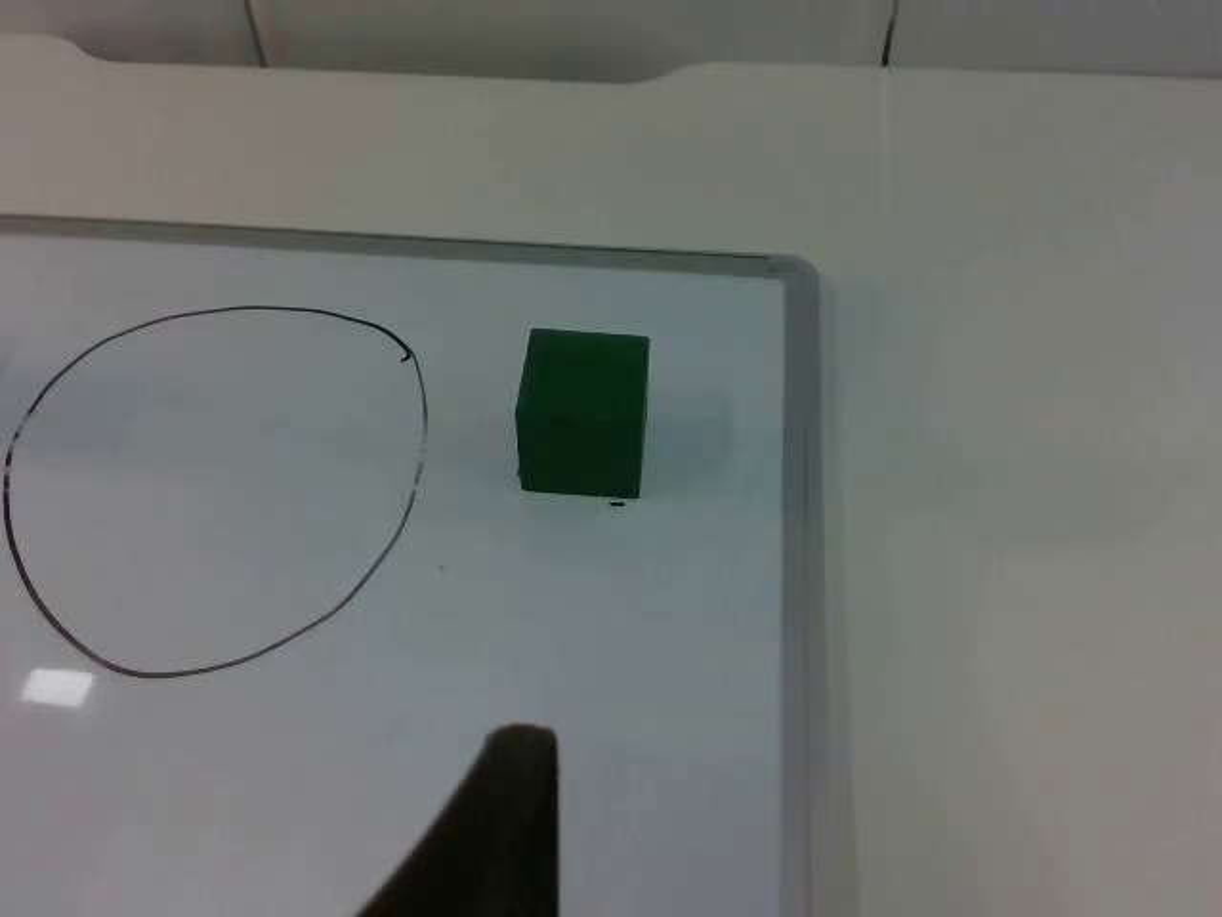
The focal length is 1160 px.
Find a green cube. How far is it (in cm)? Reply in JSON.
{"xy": [583, 409], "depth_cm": 45.4}
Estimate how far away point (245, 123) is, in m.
0.687
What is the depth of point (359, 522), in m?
0.482
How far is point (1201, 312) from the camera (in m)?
0.570
